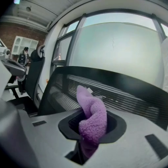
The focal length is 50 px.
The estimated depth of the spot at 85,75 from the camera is 17 cm.
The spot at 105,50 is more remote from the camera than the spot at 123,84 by 51 cm.
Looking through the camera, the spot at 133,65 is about 42 cm away.
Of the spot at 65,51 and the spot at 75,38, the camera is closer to the spot at 75,38.
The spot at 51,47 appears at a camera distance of 132 cm.
